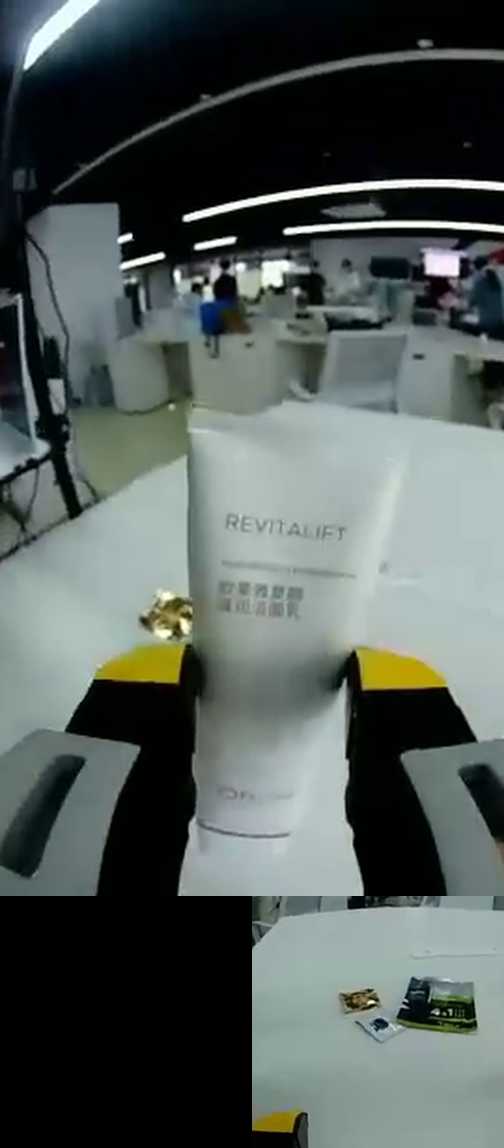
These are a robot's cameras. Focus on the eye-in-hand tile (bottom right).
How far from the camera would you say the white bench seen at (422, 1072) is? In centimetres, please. 28.8 cm
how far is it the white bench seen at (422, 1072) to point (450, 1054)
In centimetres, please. 4.8 cm
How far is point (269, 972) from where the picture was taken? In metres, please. 0.537 m
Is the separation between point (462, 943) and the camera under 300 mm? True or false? false
